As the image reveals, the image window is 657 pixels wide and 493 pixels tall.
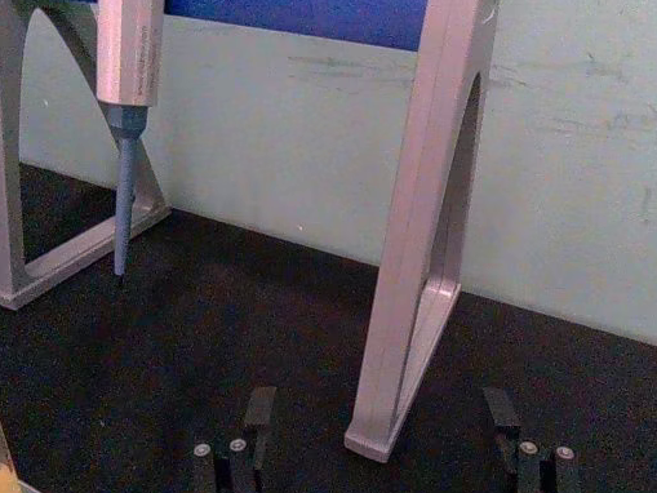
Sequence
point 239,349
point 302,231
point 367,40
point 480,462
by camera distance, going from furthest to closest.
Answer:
point 302,231 → point 239,349 → point 480,462 → point 367,40

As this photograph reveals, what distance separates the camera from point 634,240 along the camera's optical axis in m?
0.33

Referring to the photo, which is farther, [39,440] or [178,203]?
[178,203]

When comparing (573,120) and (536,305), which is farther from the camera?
(536,305)

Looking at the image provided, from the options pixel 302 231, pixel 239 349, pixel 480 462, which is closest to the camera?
pixel 480 462

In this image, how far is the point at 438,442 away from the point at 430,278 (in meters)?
0.13

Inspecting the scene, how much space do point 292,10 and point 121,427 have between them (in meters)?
0.24

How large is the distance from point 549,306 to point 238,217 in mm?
282

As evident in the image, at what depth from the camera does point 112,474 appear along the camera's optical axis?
26.9cm

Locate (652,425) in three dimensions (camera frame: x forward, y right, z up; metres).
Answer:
(0.298, 0.198, -0.109)

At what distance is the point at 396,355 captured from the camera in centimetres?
25.4

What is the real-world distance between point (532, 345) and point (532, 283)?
0.168 ft

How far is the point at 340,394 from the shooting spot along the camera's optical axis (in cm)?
31.5

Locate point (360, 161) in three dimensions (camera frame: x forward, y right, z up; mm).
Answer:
(399, 26, 66)

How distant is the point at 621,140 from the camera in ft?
1.01

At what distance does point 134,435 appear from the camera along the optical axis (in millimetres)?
289

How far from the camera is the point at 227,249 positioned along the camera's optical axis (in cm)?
44.4

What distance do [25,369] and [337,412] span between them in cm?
19.8

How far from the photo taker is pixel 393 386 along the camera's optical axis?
0.859ft

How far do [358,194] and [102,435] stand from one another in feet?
0.80

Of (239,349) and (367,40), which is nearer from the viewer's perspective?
(367,40)

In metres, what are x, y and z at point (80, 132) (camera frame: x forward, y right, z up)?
(0.523, -0.249, 0.115)

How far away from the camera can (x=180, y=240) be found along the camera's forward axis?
0.45 meters
